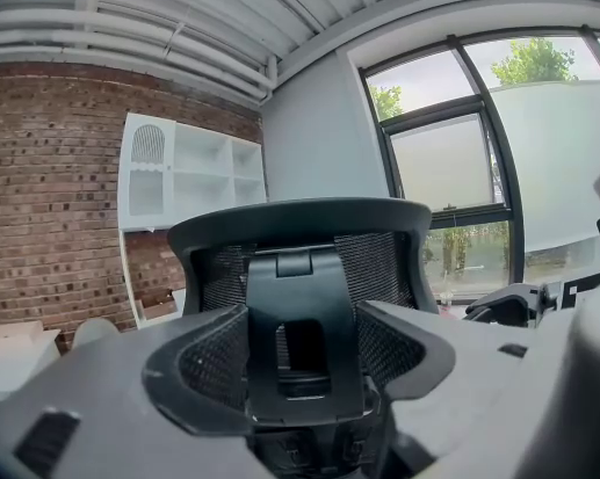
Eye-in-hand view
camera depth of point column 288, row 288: 0.10 meters
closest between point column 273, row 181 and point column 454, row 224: point column 454, row 224
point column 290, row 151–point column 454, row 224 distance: 1.54 meters
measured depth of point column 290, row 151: 1.57 meters
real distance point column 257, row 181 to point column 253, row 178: 0.06 meters
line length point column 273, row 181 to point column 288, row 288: 1.80 meters
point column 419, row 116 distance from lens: 1.01 meters
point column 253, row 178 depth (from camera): 1.32 meters
